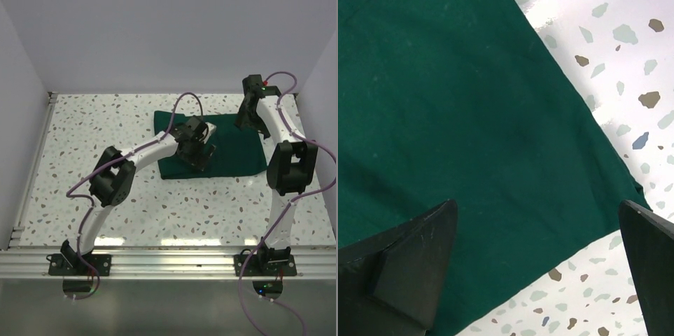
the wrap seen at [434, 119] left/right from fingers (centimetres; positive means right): -8.5
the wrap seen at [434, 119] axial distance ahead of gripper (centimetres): 9.8
